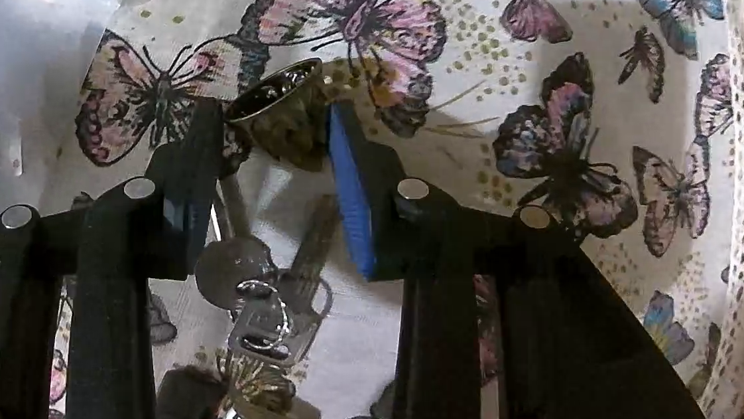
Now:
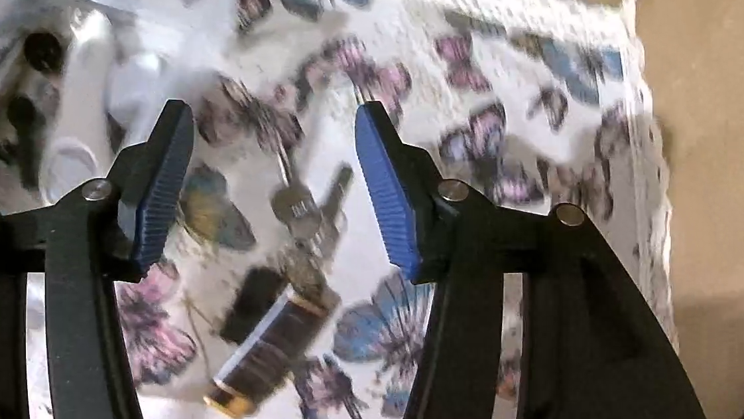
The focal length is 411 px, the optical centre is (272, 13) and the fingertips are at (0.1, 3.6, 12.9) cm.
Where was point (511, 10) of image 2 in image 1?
out of view
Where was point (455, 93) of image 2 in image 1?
[516, 42]
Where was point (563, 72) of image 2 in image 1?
[655, 5]
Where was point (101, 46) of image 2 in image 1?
out of view
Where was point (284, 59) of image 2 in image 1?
out of view
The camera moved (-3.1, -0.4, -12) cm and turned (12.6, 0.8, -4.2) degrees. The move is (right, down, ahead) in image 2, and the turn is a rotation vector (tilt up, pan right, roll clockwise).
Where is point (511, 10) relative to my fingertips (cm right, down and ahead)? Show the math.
Same point in image 1: out of view, so can't triangulate
Depth by eye ≈ 29.5 cm
Right of the camera ≈ 19.6 cm
Down from the camera ≈ -0.2 cm
Offset = (right, down, depth) - fingertips = (19.6, -0.2, 29.5) - (0.1, 3.6, 12.9) = (19.5, -3.8, 16.6) cm
Would the fingertips close on that exact spot? no
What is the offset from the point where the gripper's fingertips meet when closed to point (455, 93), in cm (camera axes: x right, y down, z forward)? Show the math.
Same point in image 1: (516, 42)
Lens distortion: large, but it mostly cancels out here
With the camera's turn undone = (516, 42) rotated by (-12.6, -0.8, 4.2) degrees = (513, 154)
Shift in y = 154 - 93 = 61 px
Pixels from centre = 154 - 13 = 141 px
Depth = (focal length · move down - pixels from centre · move ahead) / shift = (411 · (-0.4) - 141 · (-12)) / 61 = (-164.4 - (-1692)) / 61 = 1527.6 / 61 = 25.0 cm
Right of the camera ≈ 12.2 cm
Down from the camera ≈ 5.4 cm
Offset = (right, down, depth) - fingertips = (12.2, 5.4, 25.0) - (0.1, 3.6, 12.9) = (12.1, 1.8, 12.1) cm
Would the fingertips close on that exact spot? no
